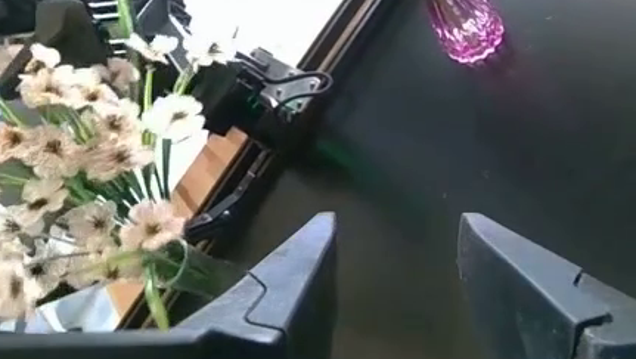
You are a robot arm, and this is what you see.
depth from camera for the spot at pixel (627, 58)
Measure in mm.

403 mm

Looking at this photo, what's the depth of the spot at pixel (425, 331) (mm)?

431 mm

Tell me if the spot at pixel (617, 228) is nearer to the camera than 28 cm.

no

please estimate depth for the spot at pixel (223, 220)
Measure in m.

0.639 m

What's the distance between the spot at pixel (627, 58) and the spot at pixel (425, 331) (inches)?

12.1 in

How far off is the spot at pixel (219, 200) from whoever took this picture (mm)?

683 mm

